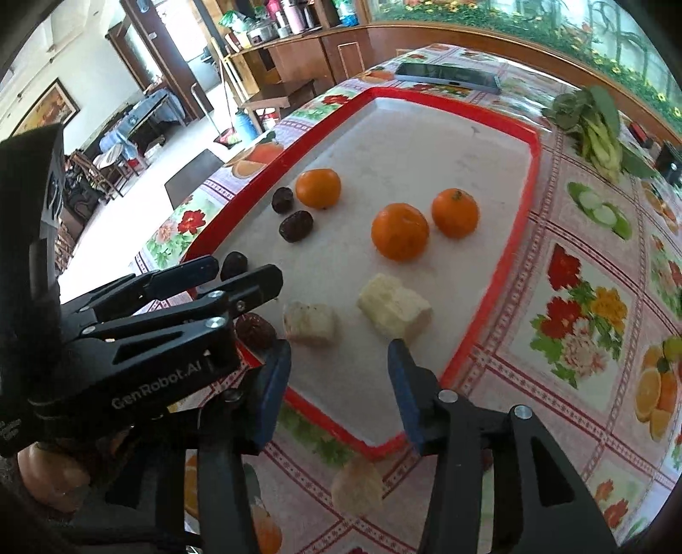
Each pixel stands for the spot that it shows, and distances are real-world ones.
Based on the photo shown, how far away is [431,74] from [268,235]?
13.79 inches

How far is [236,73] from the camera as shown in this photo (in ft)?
4.564

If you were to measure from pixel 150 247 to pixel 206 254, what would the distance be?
0.362ft

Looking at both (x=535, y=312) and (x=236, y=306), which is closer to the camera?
(x=236, y=306)

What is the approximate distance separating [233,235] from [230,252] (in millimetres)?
16

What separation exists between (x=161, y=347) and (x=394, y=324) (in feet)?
0.342

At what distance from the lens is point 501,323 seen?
13.8 cm

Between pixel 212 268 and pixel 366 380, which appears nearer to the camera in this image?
pixel 366 380

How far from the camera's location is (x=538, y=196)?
169 mm

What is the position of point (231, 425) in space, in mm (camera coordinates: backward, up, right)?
(-65, -43, -32)

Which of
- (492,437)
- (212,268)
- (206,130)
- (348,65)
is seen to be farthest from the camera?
(206,130)

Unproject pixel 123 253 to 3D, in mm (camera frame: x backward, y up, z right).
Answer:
(-1669, 231, -1826)

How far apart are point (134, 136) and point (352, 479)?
4.179 metres

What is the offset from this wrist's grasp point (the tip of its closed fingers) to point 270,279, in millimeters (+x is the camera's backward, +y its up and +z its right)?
(-7, 37, -37)

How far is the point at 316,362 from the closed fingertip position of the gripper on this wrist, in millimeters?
31

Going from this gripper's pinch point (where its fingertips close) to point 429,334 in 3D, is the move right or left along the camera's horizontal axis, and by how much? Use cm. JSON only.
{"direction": "right", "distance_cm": 5.2}

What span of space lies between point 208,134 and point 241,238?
2.812 meters

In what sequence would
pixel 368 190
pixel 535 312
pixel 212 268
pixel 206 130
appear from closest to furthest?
pixel 535 312 < pixel 212 268 < pixel 368 190 < pixel 206 130

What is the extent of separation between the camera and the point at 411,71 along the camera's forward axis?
0.982 ft

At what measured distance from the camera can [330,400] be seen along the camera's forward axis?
14.1 centimetres

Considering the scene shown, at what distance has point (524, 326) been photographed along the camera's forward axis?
0.434 ft

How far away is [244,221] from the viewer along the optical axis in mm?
218

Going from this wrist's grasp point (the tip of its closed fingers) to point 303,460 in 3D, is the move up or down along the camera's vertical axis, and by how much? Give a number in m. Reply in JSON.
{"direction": "down", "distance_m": 0.069}

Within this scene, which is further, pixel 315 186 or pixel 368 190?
pixel 368 190

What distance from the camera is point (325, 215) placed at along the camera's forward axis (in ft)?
0.668

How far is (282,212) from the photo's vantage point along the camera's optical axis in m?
0.212

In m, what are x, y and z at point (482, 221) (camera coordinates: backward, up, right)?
(-0.169, 0.044, 0.107)
